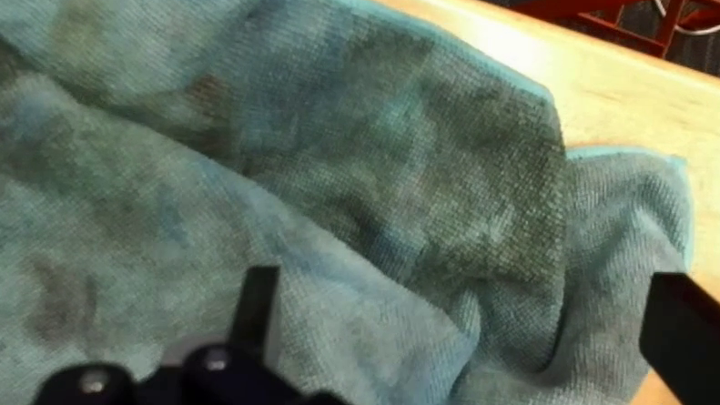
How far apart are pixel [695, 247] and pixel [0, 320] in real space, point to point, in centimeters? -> Best guess: 27.3 cm.
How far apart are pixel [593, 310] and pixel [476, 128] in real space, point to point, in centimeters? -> Best guess: 8.3 cm.
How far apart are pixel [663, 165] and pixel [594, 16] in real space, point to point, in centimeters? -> Best guess: 97.6 cm.
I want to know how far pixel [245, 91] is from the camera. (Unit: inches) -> The camera is 8.6 in from pixel [245, 91].
